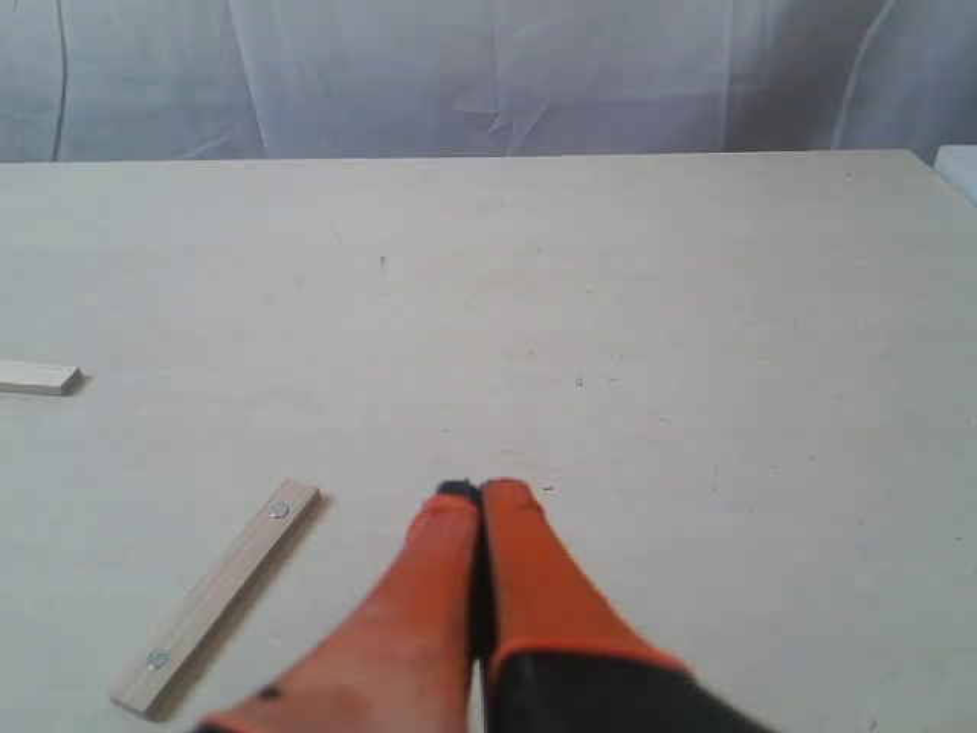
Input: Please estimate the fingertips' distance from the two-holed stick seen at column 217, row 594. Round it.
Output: I'd put it at 0.22 m.
